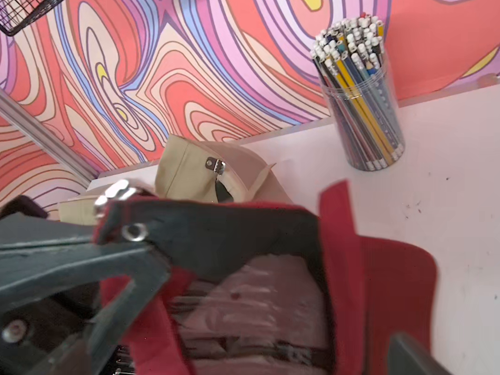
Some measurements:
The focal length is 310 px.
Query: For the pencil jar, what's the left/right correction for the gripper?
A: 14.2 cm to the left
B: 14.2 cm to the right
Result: B
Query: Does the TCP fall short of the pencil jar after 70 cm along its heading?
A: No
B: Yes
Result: A
